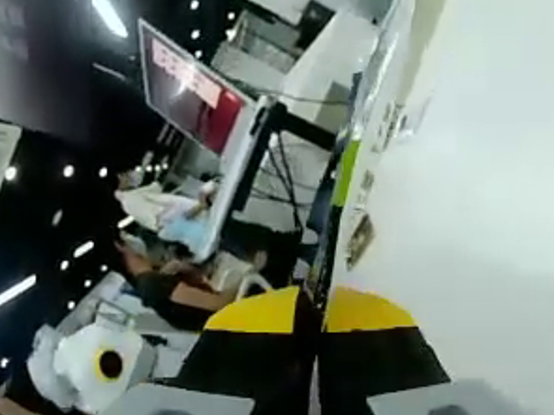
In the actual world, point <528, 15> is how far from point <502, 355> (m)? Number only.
0.314
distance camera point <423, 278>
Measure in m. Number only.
0.335
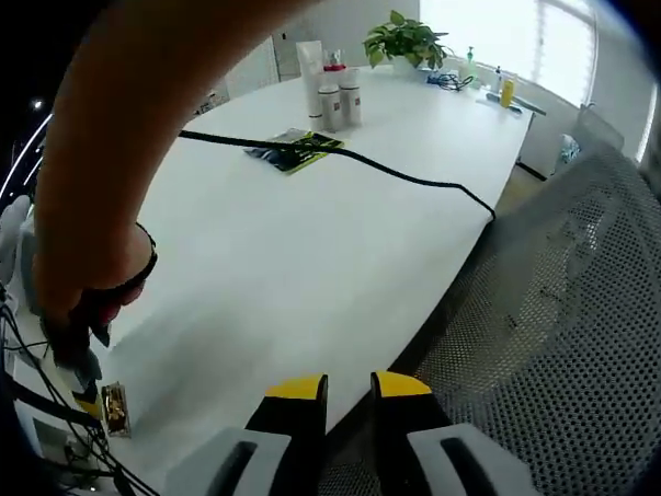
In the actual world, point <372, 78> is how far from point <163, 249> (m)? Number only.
1.036
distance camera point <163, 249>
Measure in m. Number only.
0.257
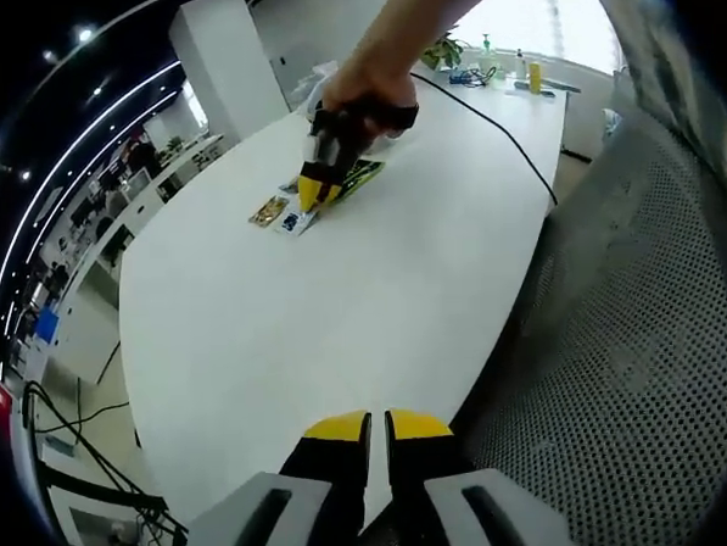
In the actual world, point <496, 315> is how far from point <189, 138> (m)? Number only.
6.188
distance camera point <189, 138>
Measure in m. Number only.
4.012
